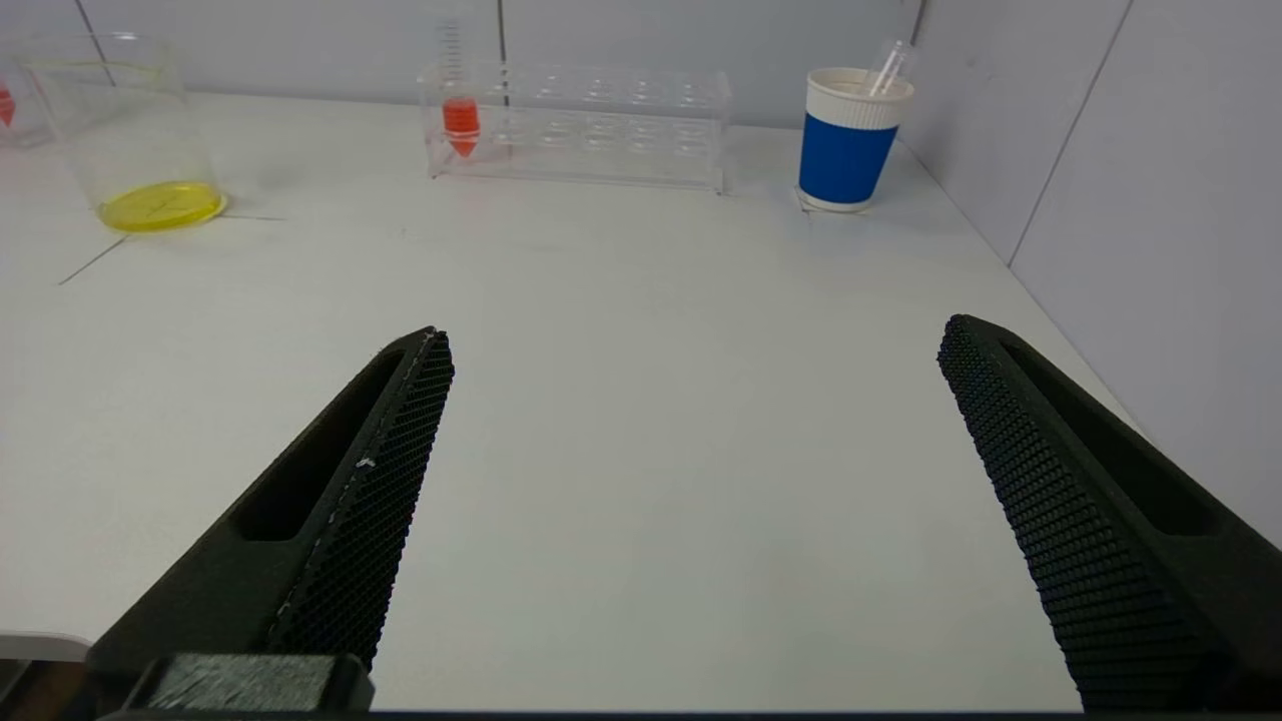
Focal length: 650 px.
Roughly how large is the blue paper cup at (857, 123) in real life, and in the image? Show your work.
Real size ~ 11.1 cm
Edges: (849, 211), (862, 69)
Size in pixels = sqrt((862 - 849)**2 + (211 - 69)**2) = 143 px
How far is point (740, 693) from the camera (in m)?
0.21
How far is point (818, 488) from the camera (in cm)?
28.5
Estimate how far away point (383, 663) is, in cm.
21.4
